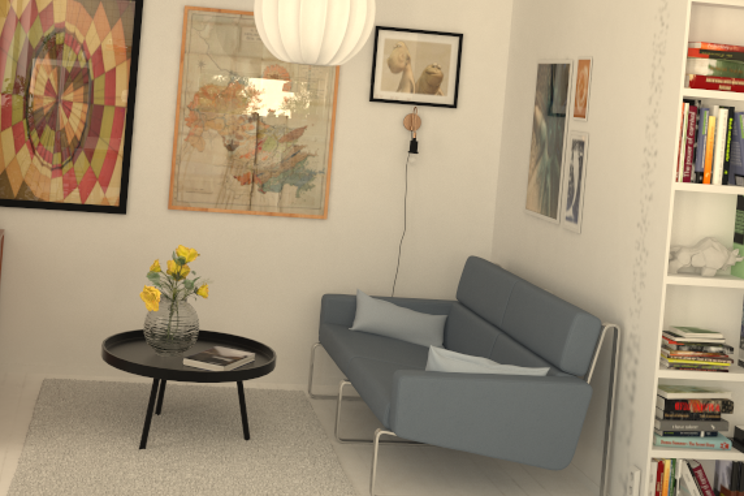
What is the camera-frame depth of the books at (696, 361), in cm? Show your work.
Edges: (660, 361), (730, 365)
Actual size parallel to the image plane ≈ 27.5 cm
Size in pixels = sqrt((730 - 660)^2 + (365 - 361)^2) = 70 px
Focal length ≈ 1150 px
Distance = focal length * actual size / size in pixels = 1150 * 27.5 / 70 = 451.8 cm
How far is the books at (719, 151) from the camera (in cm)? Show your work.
Edges: (724, 108), (716, 185)
Actual size parallel to the image plane ≈ 29.9 cm
Size in pixels = sqrt((724 - 716)^2 + (185 - 108)^2) = 77 px
Distance = focal length * actual size / size in pixels = 1150 * 29.9 / 77 = 446.6 cm
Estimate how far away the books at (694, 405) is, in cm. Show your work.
Edges: (655, 405), (733, 407)
Actual size parallel to the image plane ≈ 30.4 cm
Size in pixels = sqrt((733 - 655)^2 + (407 - 405)^2) = 78 px
Distance = focal length * actual size / size in pixels = 1150 * 30.4 / 78 = 448.2 cm
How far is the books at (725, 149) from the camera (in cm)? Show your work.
Edges: (726, 107), (721, 183)
Actual size parallel to the image plane ≈ 29.6 cm
Size in pixels = sqrt((726 - 721)^2 + (183 - 107)^2) = 76 px
Distance = focal length * actual size / size in pixels = 1150 * 29.6 / 76 = 447.9 cm
